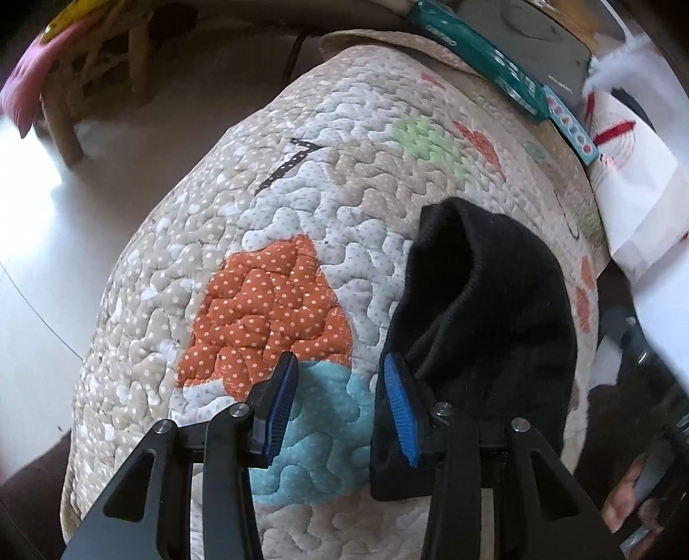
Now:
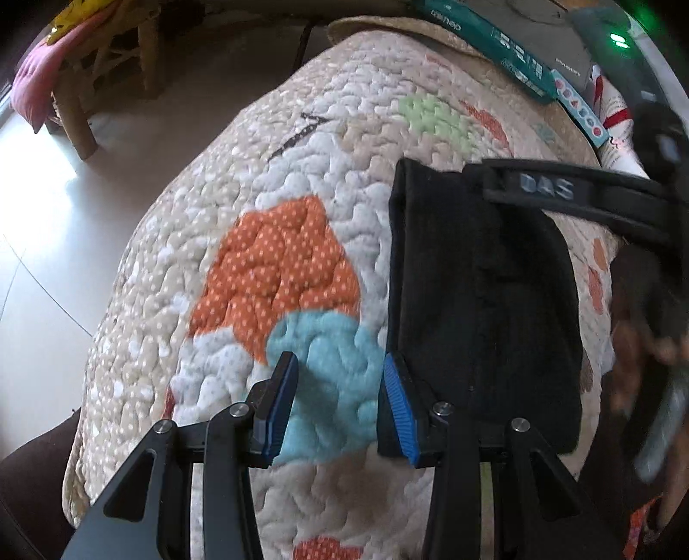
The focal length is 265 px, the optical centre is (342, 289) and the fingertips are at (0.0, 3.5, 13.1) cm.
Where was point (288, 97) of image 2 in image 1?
[278, 118]
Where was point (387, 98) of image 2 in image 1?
[381, 122]
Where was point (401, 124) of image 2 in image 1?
[395, 151]
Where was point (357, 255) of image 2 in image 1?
[349, 301]
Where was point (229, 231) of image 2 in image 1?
[215, 275]
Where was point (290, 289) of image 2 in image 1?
[281, 340]
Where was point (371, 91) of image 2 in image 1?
[364, 114]
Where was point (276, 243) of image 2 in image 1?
[265, 290]
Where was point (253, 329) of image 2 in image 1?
[244, 382]
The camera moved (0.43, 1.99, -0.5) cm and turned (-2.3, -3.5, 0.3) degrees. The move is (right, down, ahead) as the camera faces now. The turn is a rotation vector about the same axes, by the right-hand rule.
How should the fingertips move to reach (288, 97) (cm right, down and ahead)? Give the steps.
Match in image 1: (278, 118)
Lens distortion: too large to triangulate
Depth: about 18.7 cm
Right of the camera: about -4.8 cm
Down from the camera: about -17.1 cm
Offset = (right, down, depth) - fingertips = (-4.8, -17.1, 18.7) - (0.0, 3.5, 13.1) = (-4.8, -20.6, 5.6) cm
If I closed now, would that point be between the fingertips? no
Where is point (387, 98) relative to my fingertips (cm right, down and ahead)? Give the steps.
Match in image 1: (381, 122)
Lens distortion: too large to triangulate
Depth: about 19.6 cm
Right of the camera: about 4.1 cm
Down from the camera: about -17.6 cm
Offset = (right, down, depth) - fingertips = (4.1, -17.6, 19.6) - (0.0, 3.5, 13.1) = (4.1, -21.1, 6.5) cm
If I closed now, would that point be between the fingertips? no
